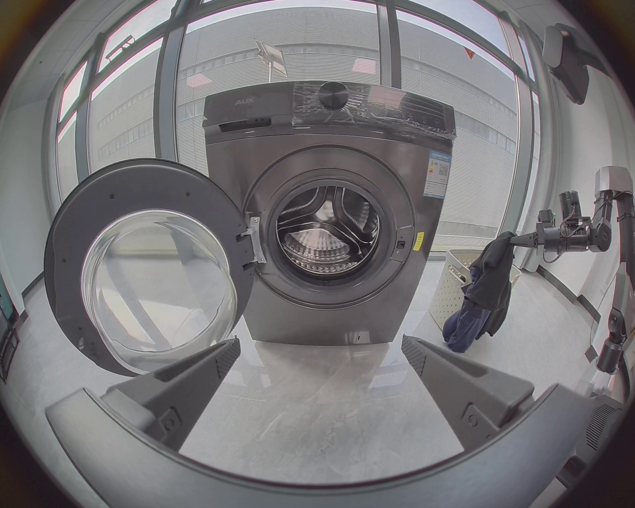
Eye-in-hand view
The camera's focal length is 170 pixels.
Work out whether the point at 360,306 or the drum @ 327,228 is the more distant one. The drum @ 327,228, by depth.
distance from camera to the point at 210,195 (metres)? About 0.283 metres.
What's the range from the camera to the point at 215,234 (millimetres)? Around 317 millimetres.
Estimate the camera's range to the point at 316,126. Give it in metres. It's roughly 0.300 metres from the lens.
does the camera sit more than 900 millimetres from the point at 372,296 No.
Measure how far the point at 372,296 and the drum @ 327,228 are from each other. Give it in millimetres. I'd say 337 millimetres.
